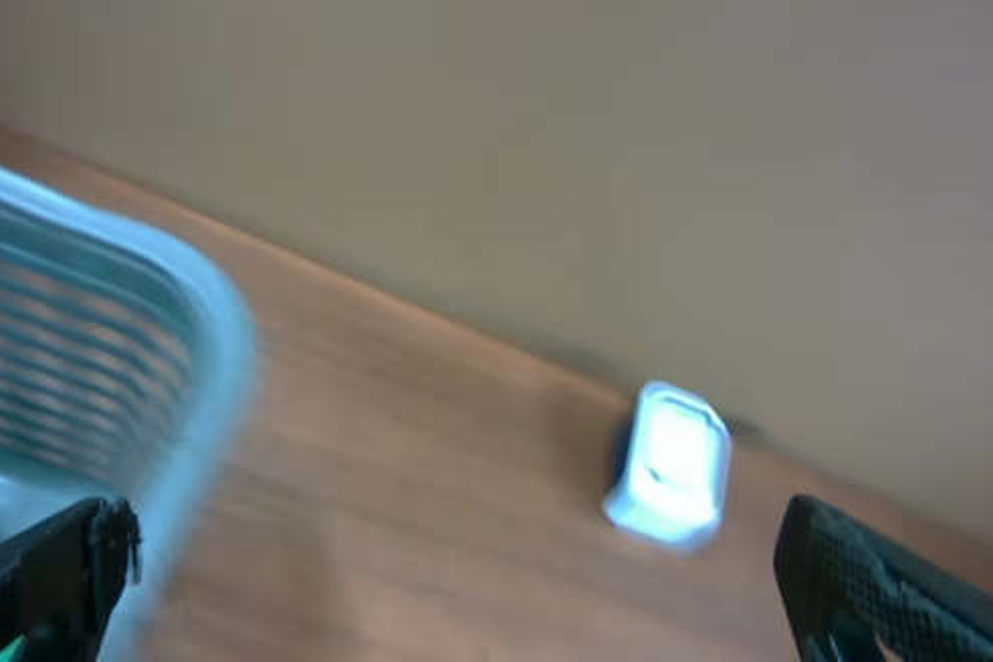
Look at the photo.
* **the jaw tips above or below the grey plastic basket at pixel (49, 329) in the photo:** below
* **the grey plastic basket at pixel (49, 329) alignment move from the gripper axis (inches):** left 8.3, down 3.6
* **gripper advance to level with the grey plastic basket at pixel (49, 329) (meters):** 0.229
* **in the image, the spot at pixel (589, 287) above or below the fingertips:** above
